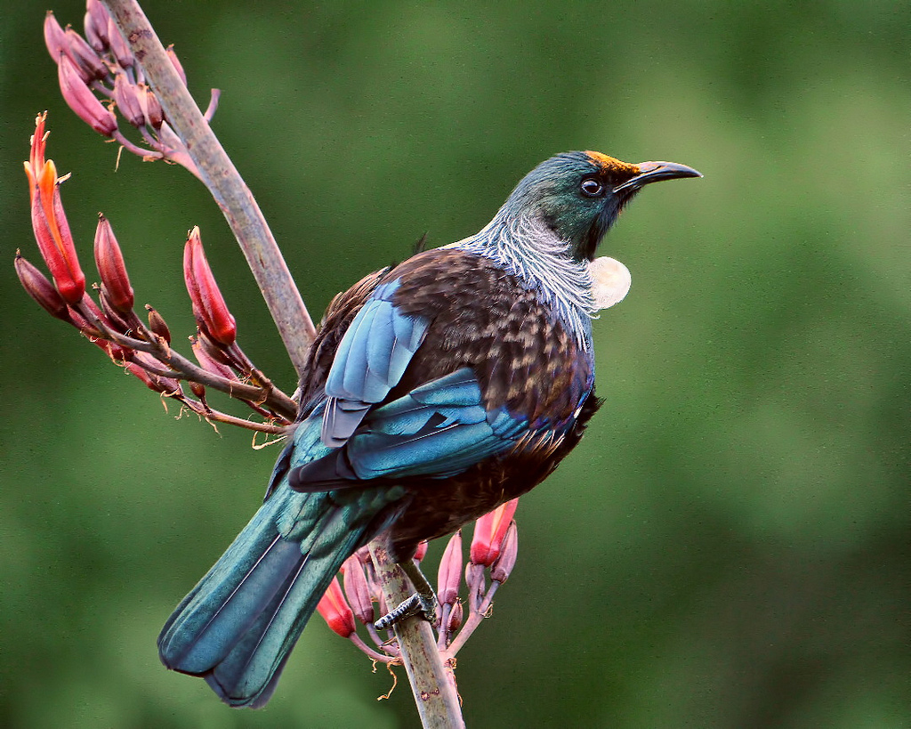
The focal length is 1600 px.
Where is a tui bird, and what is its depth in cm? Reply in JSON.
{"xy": [418, 417], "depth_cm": 58.0}
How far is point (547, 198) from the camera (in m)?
0.710
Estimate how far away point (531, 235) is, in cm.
69.6
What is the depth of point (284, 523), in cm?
57.1
